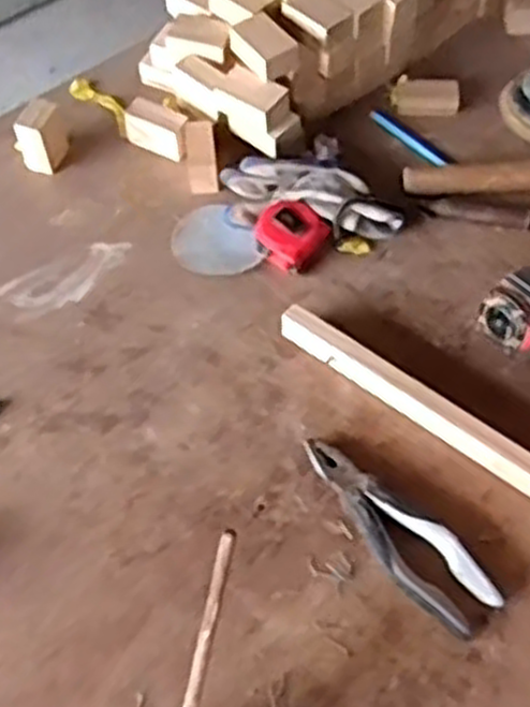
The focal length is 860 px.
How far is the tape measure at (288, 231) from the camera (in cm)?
81.1
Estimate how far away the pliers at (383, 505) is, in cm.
67.0
